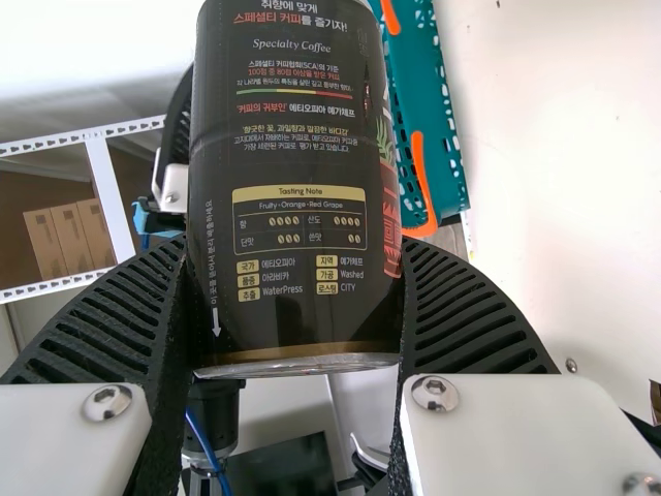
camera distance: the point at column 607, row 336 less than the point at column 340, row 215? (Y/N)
N

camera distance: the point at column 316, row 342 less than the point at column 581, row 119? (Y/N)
Y

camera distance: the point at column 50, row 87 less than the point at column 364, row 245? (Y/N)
N

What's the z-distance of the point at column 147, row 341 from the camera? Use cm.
8.0

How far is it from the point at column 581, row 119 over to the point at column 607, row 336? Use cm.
18.4

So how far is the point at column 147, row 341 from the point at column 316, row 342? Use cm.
3.5

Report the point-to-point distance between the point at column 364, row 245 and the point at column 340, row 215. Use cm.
0.9

